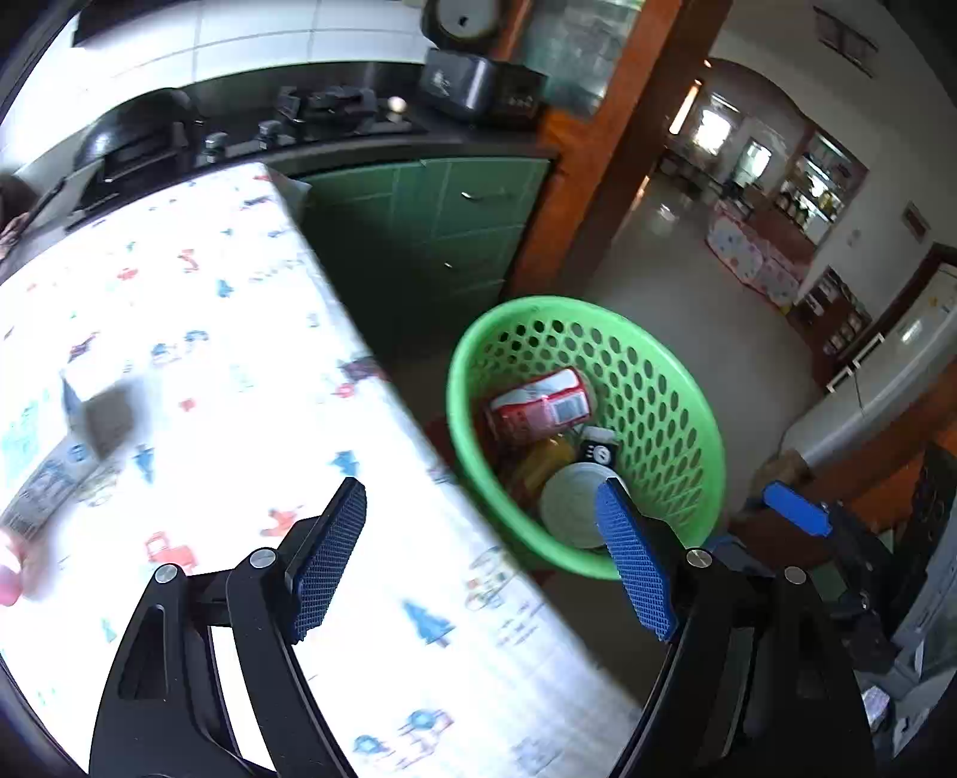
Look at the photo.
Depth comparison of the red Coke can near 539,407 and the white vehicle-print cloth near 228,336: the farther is the red Coke can.
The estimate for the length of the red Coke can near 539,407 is 0.108 m.
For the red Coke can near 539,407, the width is 0.062 m.
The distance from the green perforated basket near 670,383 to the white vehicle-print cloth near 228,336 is 0.415 m.
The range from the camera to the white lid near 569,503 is 0.375 m.
